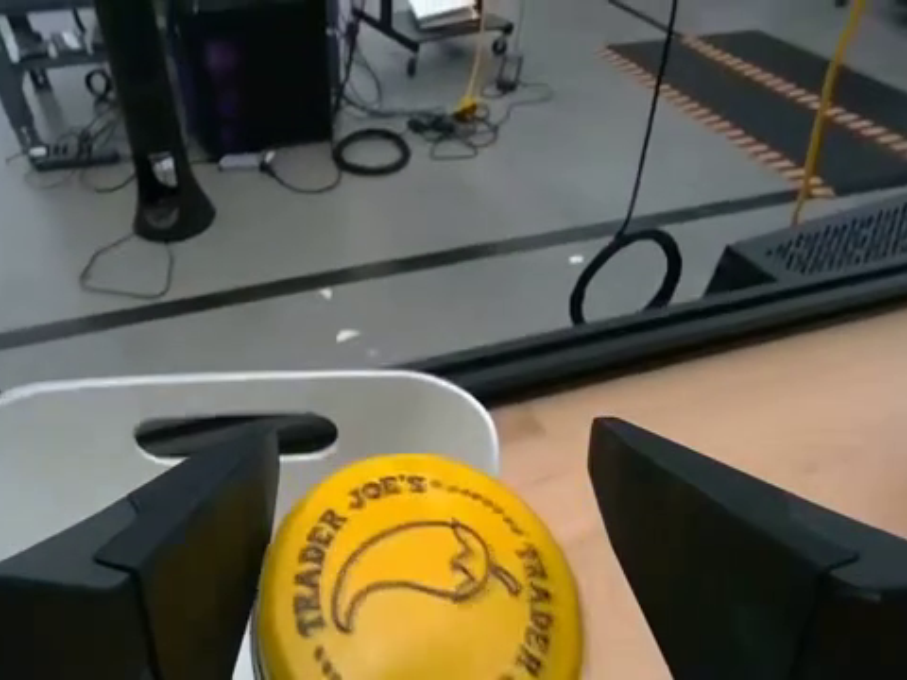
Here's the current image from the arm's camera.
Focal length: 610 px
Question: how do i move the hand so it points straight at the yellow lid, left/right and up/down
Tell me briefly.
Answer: Translate 0.4 centimeters left and 0.2 centimeters down.

